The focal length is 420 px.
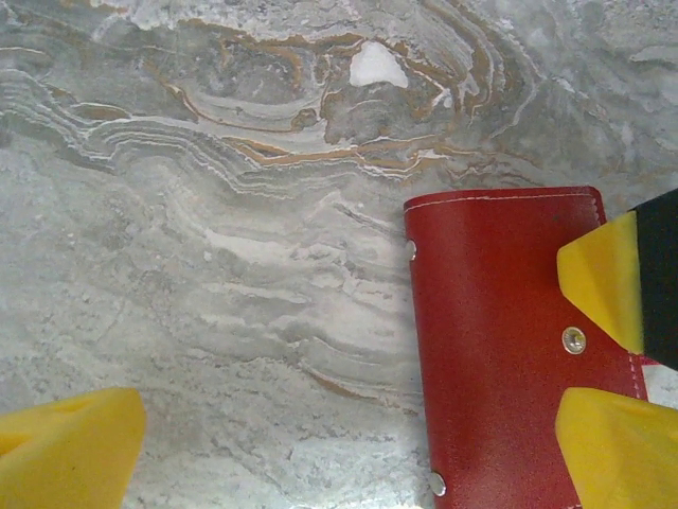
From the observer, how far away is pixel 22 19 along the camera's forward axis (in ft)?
0.43

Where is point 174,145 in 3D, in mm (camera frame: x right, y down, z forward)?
(-55, -36, 135)

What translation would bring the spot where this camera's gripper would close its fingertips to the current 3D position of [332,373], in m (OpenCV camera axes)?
(-0.005, 0.004, 0.043)

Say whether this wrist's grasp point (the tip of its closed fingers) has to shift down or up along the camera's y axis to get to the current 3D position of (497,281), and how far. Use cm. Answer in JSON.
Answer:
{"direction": "up", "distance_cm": 2.7}

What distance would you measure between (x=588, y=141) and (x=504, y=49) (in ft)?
0.16

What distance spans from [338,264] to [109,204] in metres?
0.07

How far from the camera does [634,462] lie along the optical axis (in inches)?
2.75

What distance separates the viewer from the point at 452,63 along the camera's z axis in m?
0.16

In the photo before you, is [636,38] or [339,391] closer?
[339,391]

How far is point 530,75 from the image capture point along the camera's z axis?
0.528 feet

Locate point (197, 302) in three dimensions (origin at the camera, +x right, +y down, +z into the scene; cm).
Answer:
(-4.6, 1.5, 13.1)

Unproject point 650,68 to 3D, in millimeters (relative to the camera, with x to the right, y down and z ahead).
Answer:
(128, -78, 171)

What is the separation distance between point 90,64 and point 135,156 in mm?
34

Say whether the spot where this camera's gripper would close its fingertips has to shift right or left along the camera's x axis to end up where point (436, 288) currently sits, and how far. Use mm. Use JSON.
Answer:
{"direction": "right", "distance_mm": 28}

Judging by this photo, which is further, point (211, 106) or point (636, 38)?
point (636, 38)

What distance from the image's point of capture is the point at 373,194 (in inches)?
5.69

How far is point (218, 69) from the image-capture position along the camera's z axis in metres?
0.14

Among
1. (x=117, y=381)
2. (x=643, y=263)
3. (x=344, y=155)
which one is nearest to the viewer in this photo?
(x=643, y=263)

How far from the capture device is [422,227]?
13.4 cm

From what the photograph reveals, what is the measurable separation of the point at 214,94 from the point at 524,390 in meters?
0.14

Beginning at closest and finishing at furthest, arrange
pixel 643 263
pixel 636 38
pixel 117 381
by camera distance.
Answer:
pixel 643 263 → pixel 117 381 → pixel 636 38

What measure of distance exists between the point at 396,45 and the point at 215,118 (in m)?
0.07

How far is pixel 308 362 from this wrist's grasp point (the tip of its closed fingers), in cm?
4.4

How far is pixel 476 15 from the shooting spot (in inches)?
6.28

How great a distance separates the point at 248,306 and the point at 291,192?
0.04 metres

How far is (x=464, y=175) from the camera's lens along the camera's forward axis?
5.96 inches
